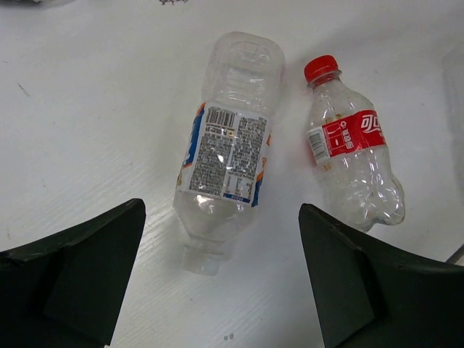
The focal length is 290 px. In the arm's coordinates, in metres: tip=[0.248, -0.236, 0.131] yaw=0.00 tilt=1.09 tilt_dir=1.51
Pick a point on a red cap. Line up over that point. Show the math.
Red cap: pixel (324, 64)
Spot straight below the gripper: (213, 216)
Error right in the image ≈ 0.097 m
Error up in the image ≈ 0.138 m
Image right, in the arm's axes = (cos(yaw), sin(yaw)) = (cos(0.00), sin(0.00)) = (1.000, 0.000)
Image up, in the arm's axes = (-sin(yaw), cos(yaw)) = (0.000, 1.000)
Move = error right * image right + error up * image up = 0.097 * (1.000, 0.000) + 0.138 * (0.000, 1.000) = (0.097, 0.138) m
Goal = tip + move = (0.248, -0.236) + (0.097, 0.138) = (0.345, -0.098) m
Length of the move = sqrt(0.097^2 + 0.138^2) = 0.169 m
Lined up before moving (within 0.02 m)? 0.169 >= 0.02, so no
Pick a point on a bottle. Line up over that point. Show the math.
Bottle: pixel (220, 180)
Spot straight below the gripper: (213, 216)
Error right in the image ≈ 0.004 m
Error up in the image ≈ 0.025 m
Image right, in the arm's axes = (cos(yaw), sin(yaw)) = (cos(0.00), sin(0.00)) = (1.000, 0.000)
Image up, in the arm's axes = (-sin(yaw), cos(yaw)) = (0.000, 1.000)
Move = error right * image right + error up * image up = 0.004 * (1.000, 0.000) + 0.025 * (0.000, 1.000) = (0.004, 0.025) m
Goal = tip + move = (0.248, -0.236) + (0.004, 0.025) = (0.252, -0.211) m
Length of the move = sqrt(0.004^2 + 0.025^2) = 0.025 m
Lined up before moving (within 0.02 m)? 0.025 >= 0.02, so no
